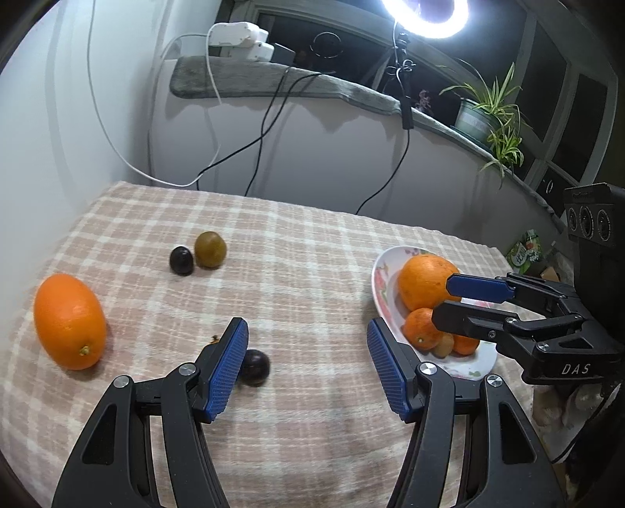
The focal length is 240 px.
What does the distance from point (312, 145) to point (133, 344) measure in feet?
1.45

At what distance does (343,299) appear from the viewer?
9.45 inches

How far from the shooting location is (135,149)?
0.34m

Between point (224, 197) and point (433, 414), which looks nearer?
point (433, 414)

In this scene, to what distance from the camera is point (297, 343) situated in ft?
0.63

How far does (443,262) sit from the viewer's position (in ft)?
0.73

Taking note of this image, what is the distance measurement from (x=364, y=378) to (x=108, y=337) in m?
0.22

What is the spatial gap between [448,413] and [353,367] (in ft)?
0.47

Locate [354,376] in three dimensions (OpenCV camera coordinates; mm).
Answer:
(39, 97, 179)

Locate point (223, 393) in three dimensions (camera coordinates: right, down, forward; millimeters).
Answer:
(-31, 50, 75)

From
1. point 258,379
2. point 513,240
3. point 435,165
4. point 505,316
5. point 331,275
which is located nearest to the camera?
point 505,316

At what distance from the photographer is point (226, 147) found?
1.376 ft

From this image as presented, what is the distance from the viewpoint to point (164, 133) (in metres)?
0.37

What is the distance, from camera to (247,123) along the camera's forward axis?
15.45 inches

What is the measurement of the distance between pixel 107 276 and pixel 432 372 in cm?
26.2

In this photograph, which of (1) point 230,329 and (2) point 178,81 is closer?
(1) point 230,329

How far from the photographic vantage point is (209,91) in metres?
0.33

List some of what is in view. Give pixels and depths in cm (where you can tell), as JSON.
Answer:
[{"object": "potted plant", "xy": [488, 113], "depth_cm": 41.1}, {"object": "orange", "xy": [69, 321]}, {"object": "glaring ring light", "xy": [423, 15]}, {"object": "dark plum", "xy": [256, 362], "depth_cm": 15.1}, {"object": "pink checked cloth", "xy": [312, 242], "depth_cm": 29.3}, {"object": "white wall", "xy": [58, 117]}]
